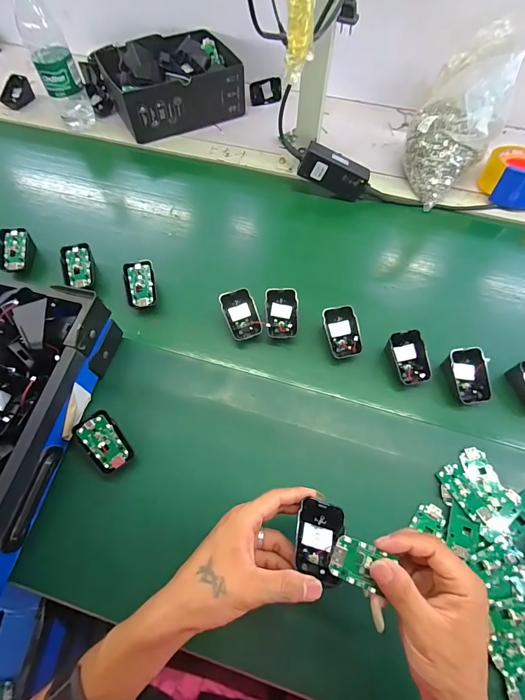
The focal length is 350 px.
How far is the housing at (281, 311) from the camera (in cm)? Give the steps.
Opposite edges: (282, 288), (282, 340)
Real span: about 7.2 cm
Span in pixels = 340 - 288 = 52 px
Distance = focal length * real span / span in pixels = 350 * 7.2 / 52 = 48.5 cm
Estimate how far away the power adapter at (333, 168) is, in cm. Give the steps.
Opposite edges: (303, 157), (365, 190)
Real span: about 12.0 cm
Span in pixels = sqrt((365 - 303)^2 + (190 - 157)^2) = 70 px
Distance = focal length * real span / span in pixels = 350 * 12.0 / 70 = 60.0 cm
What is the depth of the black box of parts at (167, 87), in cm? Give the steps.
Opposite edges: (111, 98), (242, 63)
Real span: about 27.5 cm
Span in pixels = sqrt((242 - 111)^2 + (98 - 63)^2) = 136 px
Distance = focal length * real span / span in pixels = 350 * 27.5 / 136 = 70.8 cm
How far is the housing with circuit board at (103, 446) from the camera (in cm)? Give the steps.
Opposite edges: (86, 419), (124, 466)
Real span: about 7.0 cm
Span in pixels = sqrt((124 - 86)^2 + (466 - 419)^2) = 60 px
Distance = focal length * real span / span in pixels = 350 * 7.0 / 60 = 40.8 cm
